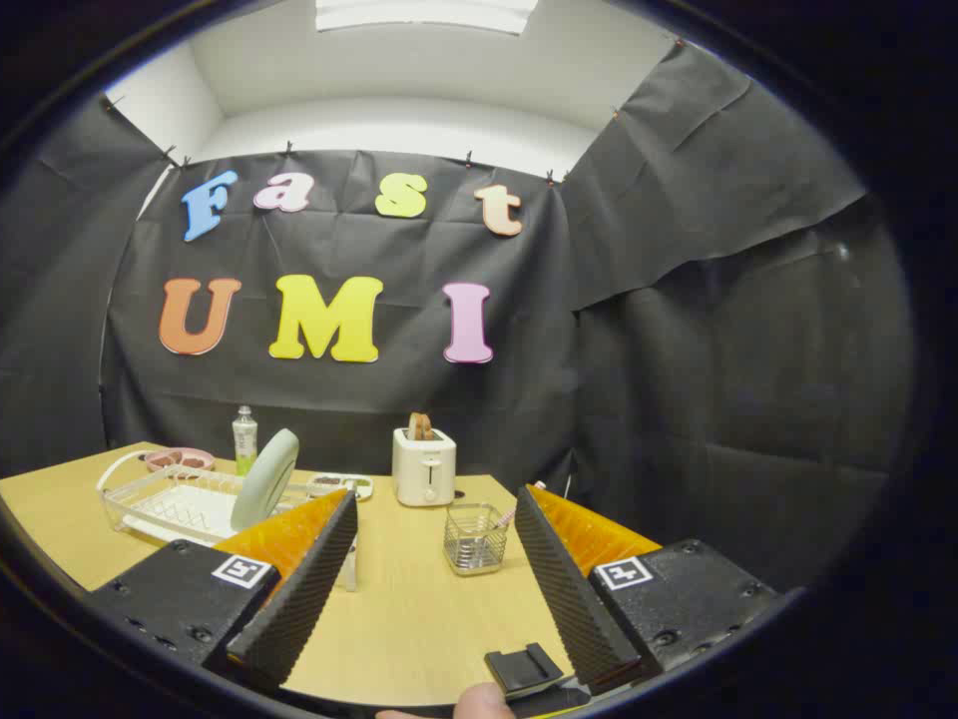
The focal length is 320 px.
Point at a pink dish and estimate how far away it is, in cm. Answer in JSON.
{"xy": [180, 456], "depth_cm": 64.2}
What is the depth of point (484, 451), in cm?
104.0
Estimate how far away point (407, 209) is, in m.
1.052
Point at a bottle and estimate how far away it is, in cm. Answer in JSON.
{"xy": [244, 441], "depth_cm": 63.5}
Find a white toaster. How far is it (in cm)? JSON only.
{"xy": [423, 465], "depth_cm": 63.2}
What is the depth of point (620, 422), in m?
0.835
